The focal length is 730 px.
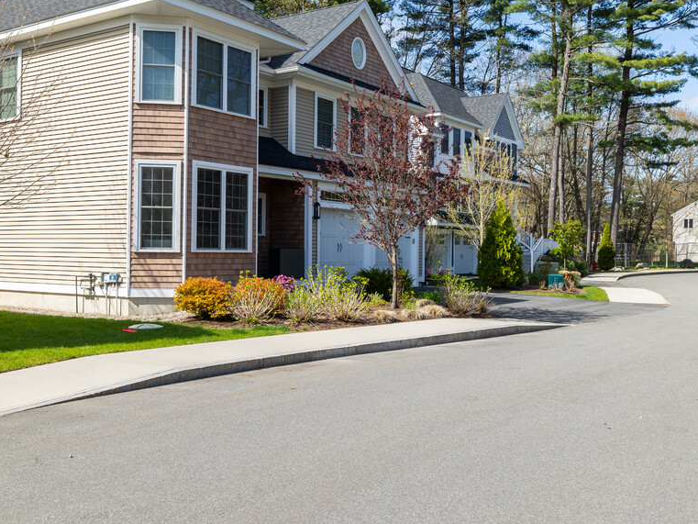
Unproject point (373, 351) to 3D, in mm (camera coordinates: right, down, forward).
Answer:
(400, 1463, 12078)

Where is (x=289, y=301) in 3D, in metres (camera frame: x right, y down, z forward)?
(-1.20, 0.79, 14.60)

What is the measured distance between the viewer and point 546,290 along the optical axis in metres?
27.2

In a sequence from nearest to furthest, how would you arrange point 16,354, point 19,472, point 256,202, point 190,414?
point 19,472
point 190,414
point 16,354
point 256,202

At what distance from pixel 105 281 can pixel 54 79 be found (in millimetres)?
4967

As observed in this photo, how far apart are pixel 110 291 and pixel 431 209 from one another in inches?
279

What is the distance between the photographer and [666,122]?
4380 cm

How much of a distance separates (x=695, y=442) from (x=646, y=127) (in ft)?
173

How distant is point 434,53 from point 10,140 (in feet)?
125

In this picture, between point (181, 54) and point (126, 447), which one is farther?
point (181, 54)

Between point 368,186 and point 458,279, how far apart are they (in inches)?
156

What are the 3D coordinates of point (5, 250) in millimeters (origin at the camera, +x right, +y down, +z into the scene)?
(-8240, -280, 16958)

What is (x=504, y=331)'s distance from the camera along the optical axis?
15168 mm

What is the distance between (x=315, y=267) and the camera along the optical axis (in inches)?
777

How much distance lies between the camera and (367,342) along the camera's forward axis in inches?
474

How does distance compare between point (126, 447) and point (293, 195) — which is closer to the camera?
point (126, 447)

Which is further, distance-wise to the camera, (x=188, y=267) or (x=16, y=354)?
(x=188, y=267)

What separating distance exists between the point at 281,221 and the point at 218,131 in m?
4.40

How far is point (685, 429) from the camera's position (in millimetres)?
6956

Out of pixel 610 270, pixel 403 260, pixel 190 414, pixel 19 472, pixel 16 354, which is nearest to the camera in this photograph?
pixel 19 472

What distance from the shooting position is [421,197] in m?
15.8

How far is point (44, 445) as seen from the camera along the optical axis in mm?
5896

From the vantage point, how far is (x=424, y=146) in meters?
15.7
